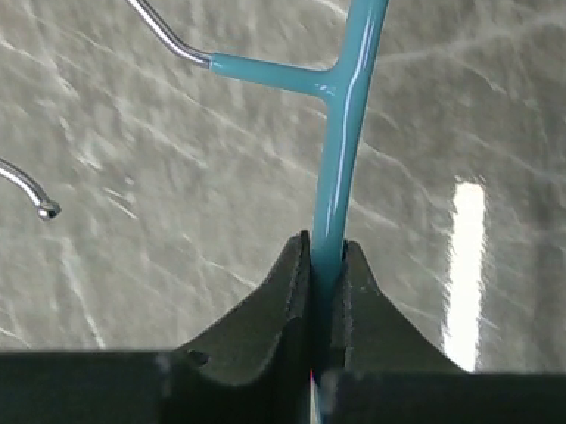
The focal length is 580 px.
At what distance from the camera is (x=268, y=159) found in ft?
1.011

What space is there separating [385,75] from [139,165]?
164mm

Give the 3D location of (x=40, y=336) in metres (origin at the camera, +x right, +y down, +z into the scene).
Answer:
(-0.164, 0.085, 0.421)

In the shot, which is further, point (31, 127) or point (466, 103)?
point (31, 127)

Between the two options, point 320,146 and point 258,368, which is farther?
point 320,146

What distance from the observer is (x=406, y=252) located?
0.899ft

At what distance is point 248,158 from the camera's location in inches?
12.41

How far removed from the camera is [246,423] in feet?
0.163

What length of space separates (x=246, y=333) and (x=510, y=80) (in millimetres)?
198

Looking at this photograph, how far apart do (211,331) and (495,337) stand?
0.202 meters

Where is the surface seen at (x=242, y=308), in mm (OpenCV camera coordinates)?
(-6, 16, 98)

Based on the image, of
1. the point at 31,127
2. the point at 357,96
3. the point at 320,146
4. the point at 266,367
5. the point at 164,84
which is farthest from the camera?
the point at 31,127

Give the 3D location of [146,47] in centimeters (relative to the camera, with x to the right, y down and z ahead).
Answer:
(-7.9, -9.6, 34.4)

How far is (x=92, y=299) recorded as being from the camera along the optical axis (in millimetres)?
390

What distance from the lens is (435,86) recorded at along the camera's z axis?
0.257m

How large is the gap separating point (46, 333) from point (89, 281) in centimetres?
5.9

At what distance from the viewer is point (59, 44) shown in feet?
1.250

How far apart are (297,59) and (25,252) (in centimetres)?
24.5

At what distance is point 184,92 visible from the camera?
0.333 metres

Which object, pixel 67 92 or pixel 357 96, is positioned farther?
pixel 67 92

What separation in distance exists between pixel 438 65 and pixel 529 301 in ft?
0.373

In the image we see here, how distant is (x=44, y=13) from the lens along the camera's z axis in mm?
385

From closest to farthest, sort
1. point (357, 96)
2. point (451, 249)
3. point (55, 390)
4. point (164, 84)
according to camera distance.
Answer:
1. point (55, 390)
2. point (357, 96)
3. point (451, 249)
4. point (164, 84)
